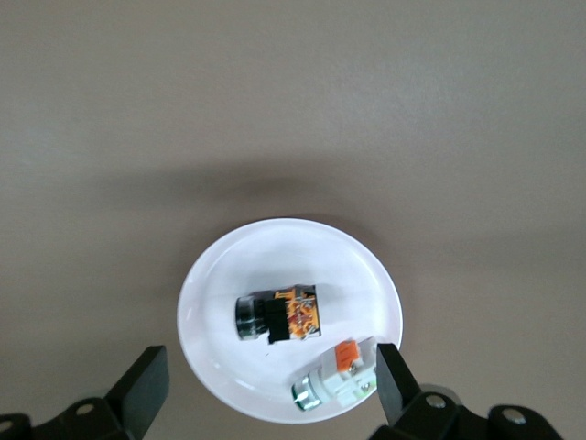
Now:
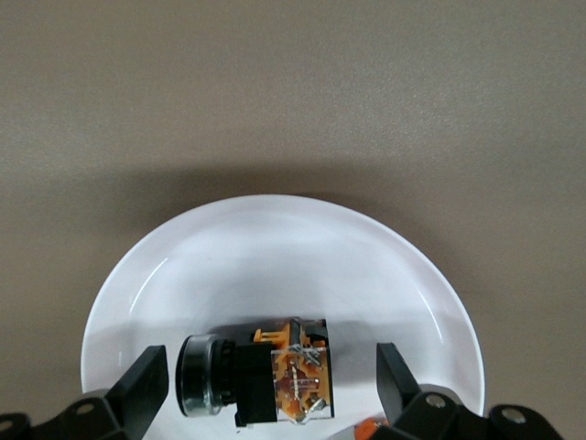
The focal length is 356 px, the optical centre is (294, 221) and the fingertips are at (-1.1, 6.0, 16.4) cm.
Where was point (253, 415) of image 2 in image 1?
[277, 336]
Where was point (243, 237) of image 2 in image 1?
[266, 240]
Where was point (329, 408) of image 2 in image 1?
[318, 331]
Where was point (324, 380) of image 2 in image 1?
[315, 316]
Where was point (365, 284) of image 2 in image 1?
[337, 264]
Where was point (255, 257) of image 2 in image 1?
[274, 251]
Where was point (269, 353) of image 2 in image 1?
[284, 302]
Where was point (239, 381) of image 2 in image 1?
[269, 318]
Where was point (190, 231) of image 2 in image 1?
[237, 238]
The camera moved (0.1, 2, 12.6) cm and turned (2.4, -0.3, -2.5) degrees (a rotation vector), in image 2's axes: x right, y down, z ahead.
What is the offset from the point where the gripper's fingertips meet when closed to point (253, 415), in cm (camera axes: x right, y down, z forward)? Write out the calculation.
Match in image 1: (277, 336)
Lens distortion: small
Without the rotation = (277, 336) rotated by (-2.4, 0.3, 2.5) degrees = (273, 352)
Shift in y = 352 - 415 = -63 px
Pixels from centre = 352 - 221 = 131 px
Depth = (focal length * move down - pixels from centre * move ahead) / shift = (356 * 2 - 131 * 12.6) / (-63) = (712 - 1650.6) / (-63) = -938.6 / (-63) = 14.9 cm
Right of the camera = (x - centre x) * depth / focal length = (253 - 294) * 14.9 / 356 = -1.7 cm
Down from the camera = (y - centre y) * depth / focal length = (415 - 221) * 14.9 / 356 = 8.1 cm
Offset = (right, down, depth) - fingertips = (-1.7, 8.1, 14.9) - (-1.1, 6.0, 16.4) = (-0.6, 2.1, -1.5) cm
Would the fingertips close on that exact spot? no
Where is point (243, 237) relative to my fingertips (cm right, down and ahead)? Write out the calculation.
Match in image 1: (266, 240)
Lens distortion: small
Without the rotation = (266, 240) rotated by (-2.4, 0.3, 2.5) degrees = (267, 254)
Shift in x = 267 - 243 = 24 px
Pixels from centre = 267 - 294 = -27 px
Depth = (focal length * move right - pixels from centre * move ahead) / shift = (356 * 0.1 - (-27) * 12.6) / 24 = (35.6 - (-340.2)) / 24 = 375.8 / 24 = 15.7 cm
Right of the camera = (x - centre x) * depth / focal length = (243 - 294) * 15.7 / 356 = -2.2 cm
Down from the camera = (y - centre y) * depth / focal length = (237 - 221) * 15.7 / 356 = 0.7 cm
Offset = (right, down, depth) - fingertips = (-2.2, 0.7, 15.7) - (-1.1, 6.0, 16.4) = (-1.1, -5.3, -0.7) cm
Would the fingertips close on that exact spot? no
